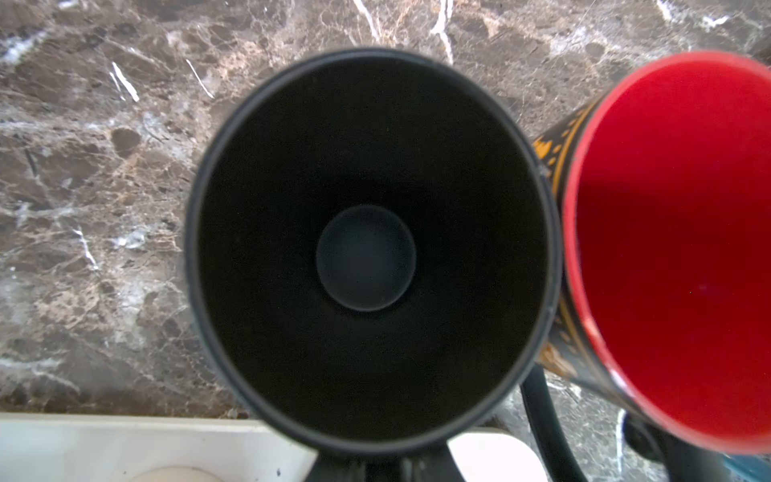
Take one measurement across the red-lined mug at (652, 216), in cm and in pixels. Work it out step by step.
Actual size ≈ 8.9 cm
Edges: (652, 63), (652, 421)
Size in the image = 421 − 63 = 358 px
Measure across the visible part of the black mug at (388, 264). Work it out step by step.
Actual size ≈ 8.6 cm
Edges: (186, 264), (561, 265)
Size in the image = √((561 − 186)² + (265 − 264)²) = 375 px
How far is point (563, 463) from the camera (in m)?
0.126
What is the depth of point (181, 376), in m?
0.152
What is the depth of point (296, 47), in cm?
17.9
